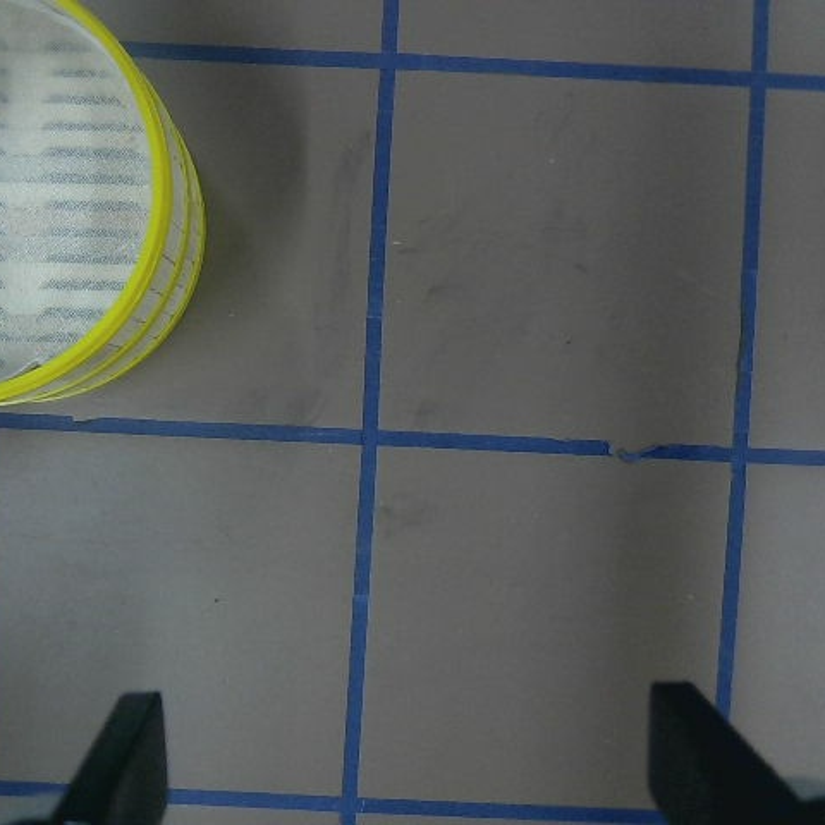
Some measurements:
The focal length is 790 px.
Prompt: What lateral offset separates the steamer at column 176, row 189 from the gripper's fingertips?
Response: 9.6 centimeters left

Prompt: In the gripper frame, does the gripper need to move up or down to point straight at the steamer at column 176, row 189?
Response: up

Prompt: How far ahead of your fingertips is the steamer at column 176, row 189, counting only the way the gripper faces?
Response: 25.1 centimeters

